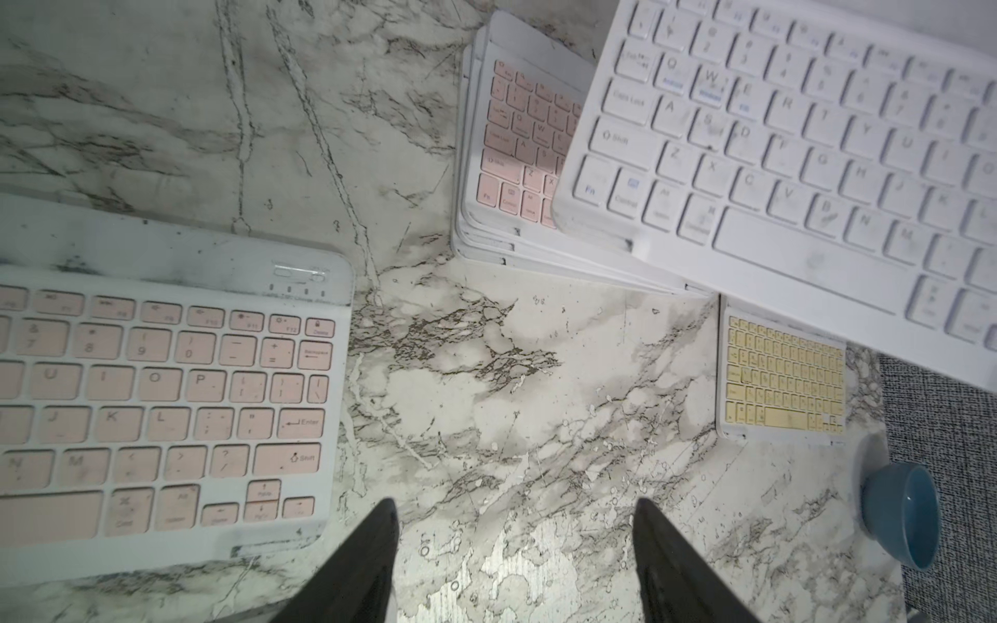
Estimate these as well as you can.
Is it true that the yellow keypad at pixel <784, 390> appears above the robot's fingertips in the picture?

yes

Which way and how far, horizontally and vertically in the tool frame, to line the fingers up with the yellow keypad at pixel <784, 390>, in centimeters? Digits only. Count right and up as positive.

(31.2, -15.7)

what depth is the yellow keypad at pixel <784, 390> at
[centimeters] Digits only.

38.8

